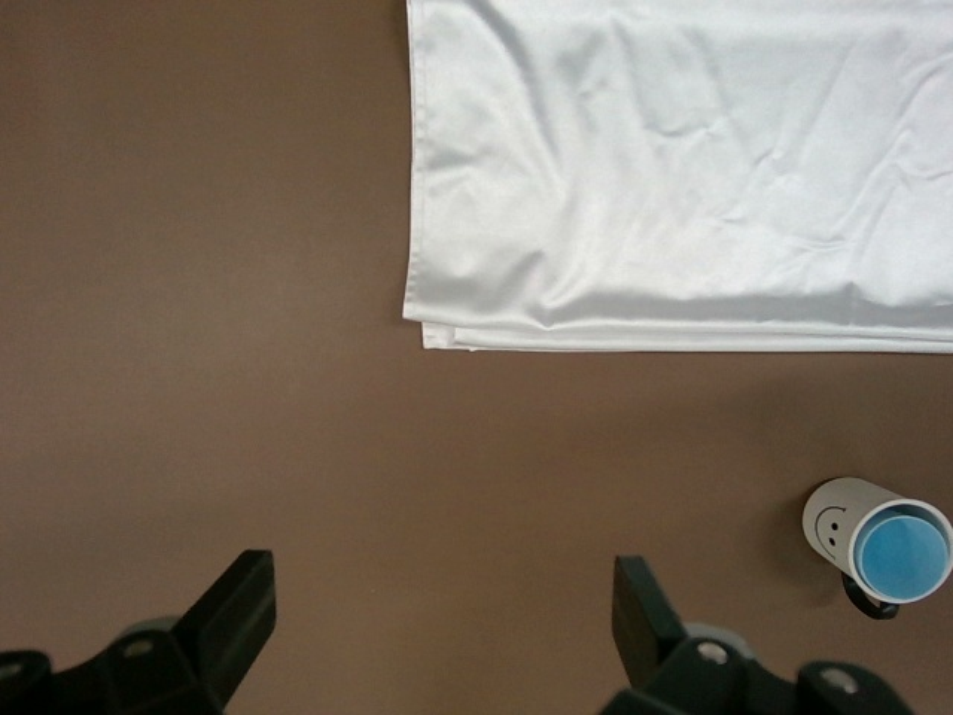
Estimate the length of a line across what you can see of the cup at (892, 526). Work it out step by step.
True size: about 9.2 cm
Opposite edges: (838, 567), (925, 502)
Size in the image = sqrt((925 - 838)^2 + (567 - 502)^2) = 109 px
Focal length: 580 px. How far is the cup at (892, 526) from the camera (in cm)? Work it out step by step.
Distance from the camera = focal length * true size / size in the image = 580 * 9.2 / 109 = 49.0 cm
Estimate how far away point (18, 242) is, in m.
0.56
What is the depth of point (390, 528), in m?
0.59
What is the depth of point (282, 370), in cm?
57.4
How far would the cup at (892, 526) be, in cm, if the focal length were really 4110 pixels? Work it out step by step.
Distance from the camera = focal length * true size / size in the image = 4110 * 9.2 / 109 = 346.9 cm
